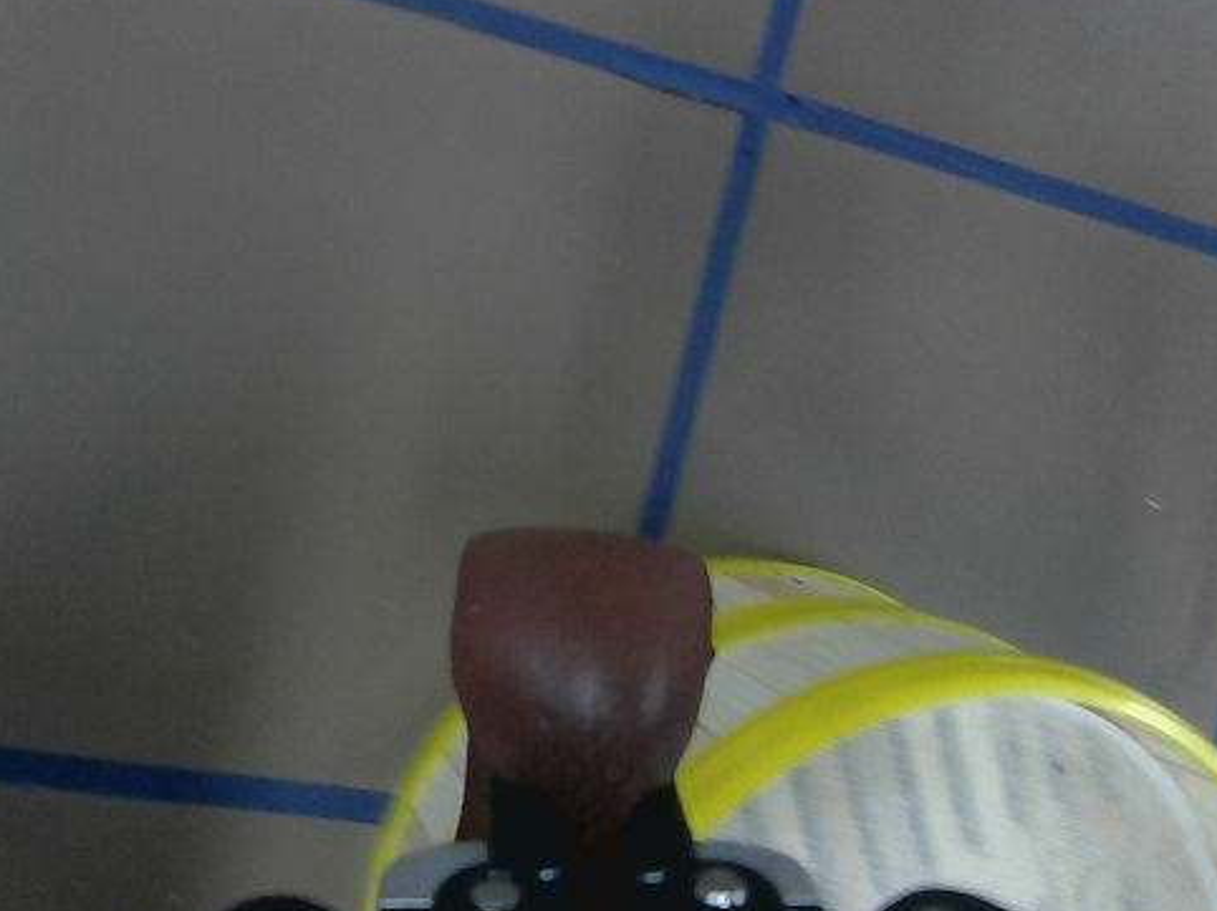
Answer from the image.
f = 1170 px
- lens-to-bun distance: 5.8 in.
- the bun width: 1.3 in.
